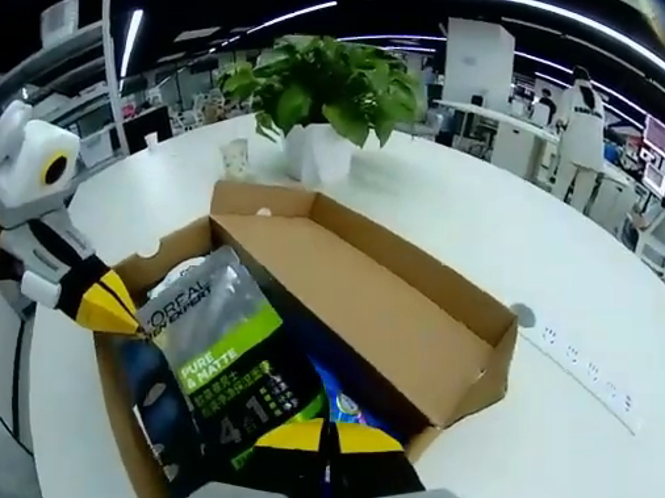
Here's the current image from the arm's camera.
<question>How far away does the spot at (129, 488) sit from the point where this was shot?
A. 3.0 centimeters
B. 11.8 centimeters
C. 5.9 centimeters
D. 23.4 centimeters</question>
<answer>B</answer>
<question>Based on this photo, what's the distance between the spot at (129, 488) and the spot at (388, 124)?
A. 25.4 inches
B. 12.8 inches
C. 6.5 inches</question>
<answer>A</answer>
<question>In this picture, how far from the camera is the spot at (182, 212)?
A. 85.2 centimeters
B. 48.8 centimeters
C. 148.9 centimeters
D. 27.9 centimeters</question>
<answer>B</answer>
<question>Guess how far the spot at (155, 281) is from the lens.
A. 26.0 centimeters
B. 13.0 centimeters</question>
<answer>A</answer>
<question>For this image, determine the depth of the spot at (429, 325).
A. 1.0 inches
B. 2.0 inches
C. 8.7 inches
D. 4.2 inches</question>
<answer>C</answer>
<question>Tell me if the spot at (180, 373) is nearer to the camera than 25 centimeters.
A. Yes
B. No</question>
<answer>A</answer>
